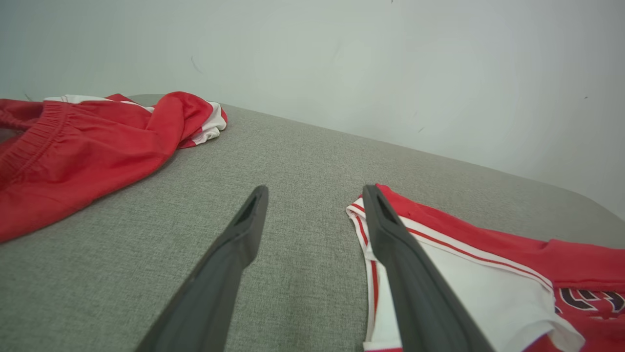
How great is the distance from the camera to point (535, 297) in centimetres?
18.5

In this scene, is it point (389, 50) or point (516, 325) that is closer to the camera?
point (516, 325)

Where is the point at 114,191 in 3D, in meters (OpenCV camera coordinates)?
(-0.162, 0.005, 0.185)

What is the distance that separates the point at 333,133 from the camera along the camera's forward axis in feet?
1.29

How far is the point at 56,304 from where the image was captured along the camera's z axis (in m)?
0.12

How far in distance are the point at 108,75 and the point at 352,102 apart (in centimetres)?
57.2

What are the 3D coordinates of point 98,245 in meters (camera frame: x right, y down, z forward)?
(-0.143, 0.041, 0.151)

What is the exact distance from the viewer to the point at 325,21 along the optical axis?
0.47m

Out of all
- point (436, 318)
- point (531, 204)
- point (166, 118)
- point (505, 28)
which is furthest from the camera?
point (505, 28)

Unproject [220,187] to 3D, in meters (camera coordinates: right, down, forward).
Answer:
(-0.084, 0.002, 0.213)

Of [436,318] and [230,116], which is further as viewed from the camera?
[230,116]

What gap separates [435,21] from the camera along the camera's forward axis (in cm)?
46.2

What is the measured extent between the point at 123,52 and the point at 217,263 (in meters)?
0.66

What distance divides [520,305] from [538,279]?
0.03 metres

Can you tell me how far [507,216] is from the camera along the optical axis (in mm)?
288

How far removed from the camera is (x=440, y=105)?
0.55 meters

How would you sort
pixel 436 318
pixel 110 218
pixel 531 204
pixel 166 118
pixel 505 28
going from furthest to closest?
pixel 505 28, pixel 531 204, pixel 166 118, pixel 110 218, pixel 436 318

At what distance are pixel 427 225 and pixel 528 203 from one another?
25.6 cm

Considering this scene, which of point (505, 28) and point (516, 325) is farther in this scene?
point (505, 28)

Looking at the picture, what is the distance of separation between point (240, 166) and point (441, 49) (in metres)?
0.51

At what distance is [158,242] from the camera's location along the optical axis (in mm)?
161

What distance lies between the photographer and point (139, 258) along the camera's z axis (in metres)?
0.15

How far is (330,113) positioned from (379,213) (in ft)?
1.68
